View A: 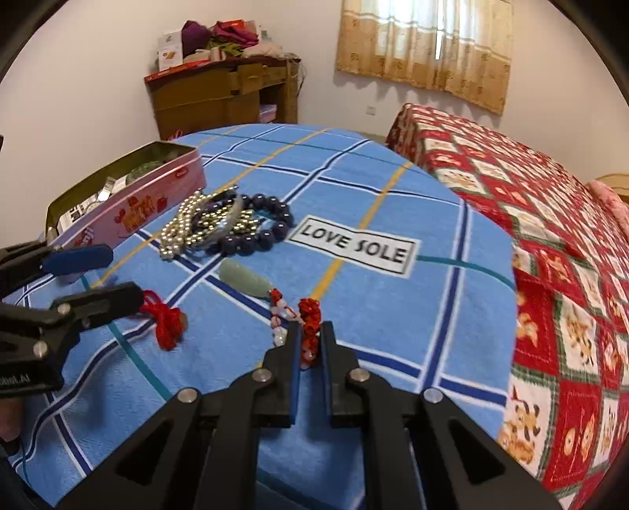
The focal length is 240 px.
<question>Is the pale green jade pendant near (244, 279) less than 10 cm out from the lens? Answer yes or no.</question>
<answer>no</answer>
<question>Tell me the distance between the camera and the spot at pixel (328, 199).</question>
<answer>21.9 cm</answer>
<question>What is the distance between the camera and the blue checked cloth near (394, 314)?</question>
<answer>13.0 cm</answer>
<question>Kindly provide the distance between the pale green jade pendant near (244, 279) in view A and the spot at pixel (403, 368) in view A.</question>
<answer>10.6 cm</answer>
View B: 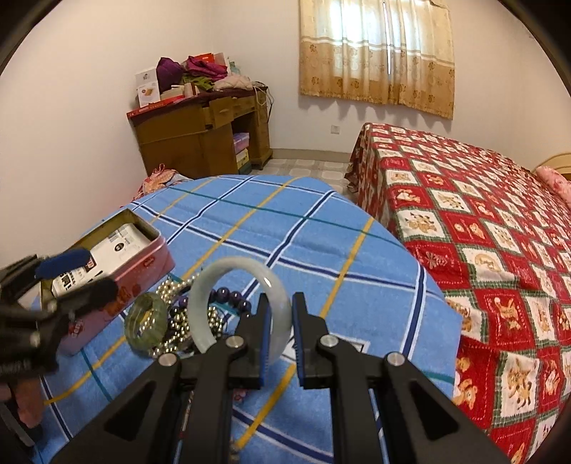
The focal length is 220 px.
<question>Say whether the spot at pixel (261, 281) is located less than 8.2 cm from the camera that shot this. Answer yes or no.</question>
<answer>no</answer>
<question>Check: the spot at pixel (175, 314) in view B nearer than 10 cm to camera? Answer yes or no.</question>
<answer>no</answer>
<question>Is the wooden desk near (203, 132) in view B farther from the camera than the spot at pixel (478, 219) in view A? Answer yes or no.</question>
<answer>yes</answer>
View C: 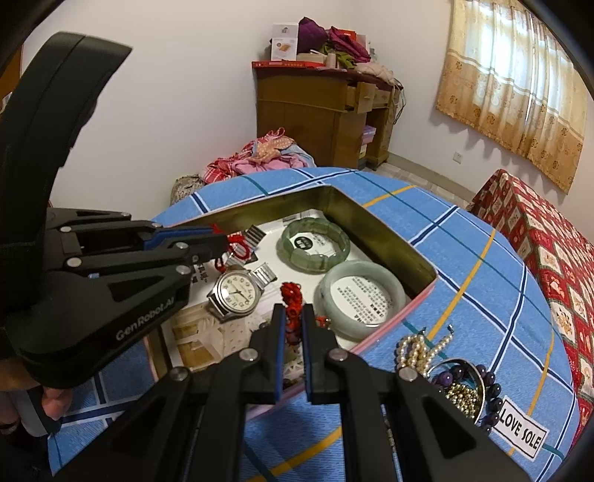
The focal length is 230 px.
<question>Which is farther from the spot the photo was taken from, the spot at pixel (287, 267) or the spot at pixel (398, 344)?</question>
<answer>the spot at pixel (287, 267)</answer>
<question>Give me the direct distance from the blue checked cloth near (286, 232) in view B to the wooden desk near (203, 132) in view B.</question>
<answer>105.7 cm</answer>
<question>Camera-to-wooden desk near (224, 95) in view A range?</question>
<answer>92.4 cm</answer>
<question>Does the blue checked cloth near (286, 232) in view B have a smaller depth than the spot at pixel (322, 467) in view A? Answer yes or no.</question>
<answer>no</answer>
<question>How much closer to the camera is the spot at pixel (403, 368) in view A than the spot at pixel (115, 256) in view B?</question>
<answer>16.3 cm</answer>
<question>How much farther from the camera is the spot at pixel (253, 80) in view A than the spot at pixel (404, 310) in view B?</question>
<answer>83.1 cm</answer>
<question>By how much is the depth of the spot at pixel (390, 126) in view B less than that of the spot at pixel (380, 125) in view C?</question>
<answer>51.6 cm</answer>
